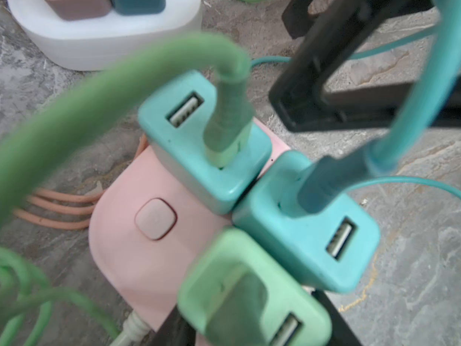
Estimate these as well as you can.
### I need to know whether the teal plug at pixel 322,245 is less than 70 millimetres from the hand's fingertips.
Yes.

